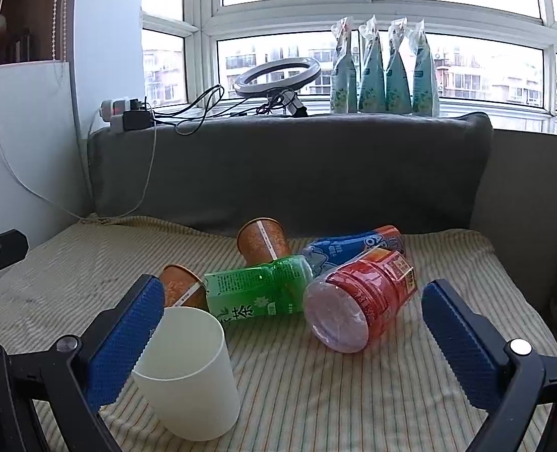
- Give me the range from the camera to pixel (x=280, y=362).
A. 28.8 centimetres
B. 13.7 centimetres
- A
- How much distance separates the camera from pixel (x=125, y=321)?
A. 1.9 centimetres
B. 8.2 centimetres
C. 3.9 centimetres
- B
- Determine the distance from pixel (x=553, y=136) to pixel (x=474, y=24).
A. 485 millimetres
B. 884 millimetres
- B
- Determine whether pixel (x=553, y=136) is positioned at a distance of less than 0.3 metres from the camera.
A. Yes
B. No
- B
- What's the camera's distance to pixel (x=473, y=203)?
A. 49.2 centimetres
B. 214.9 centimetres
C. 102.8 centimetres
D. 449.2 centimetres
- A
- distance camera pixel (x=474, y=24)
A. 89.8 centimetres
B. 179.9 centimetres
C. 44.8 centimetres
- A
